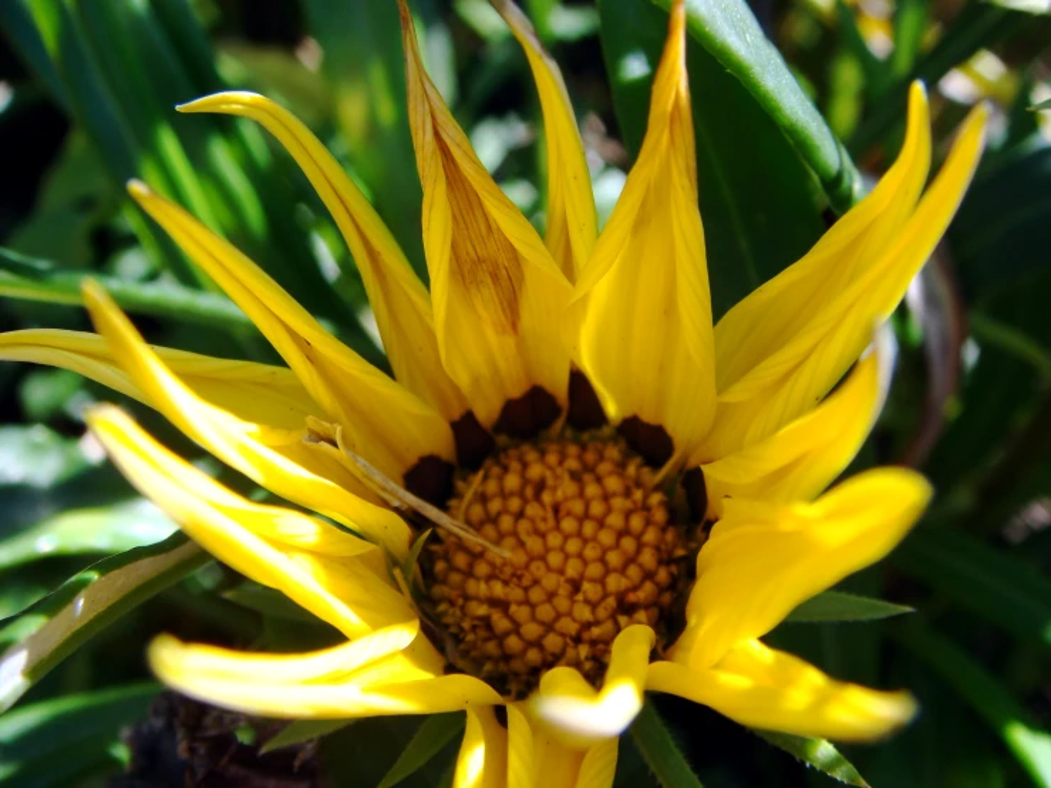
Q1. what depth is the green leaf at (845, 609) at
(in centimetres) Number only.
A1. 11

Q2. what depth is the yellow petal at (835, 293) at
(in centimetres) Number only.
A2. 12

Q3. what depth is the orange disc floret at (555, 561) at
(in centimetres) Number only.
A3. 13

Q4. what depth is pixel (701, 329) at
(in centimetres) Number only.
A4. 12

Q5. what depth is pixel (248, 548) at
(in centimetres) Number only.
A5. 10

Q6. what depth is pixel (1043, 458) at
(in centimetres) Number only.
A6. 18

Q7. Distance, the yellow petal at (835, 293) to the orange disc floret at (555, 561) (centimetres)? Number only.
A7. 3

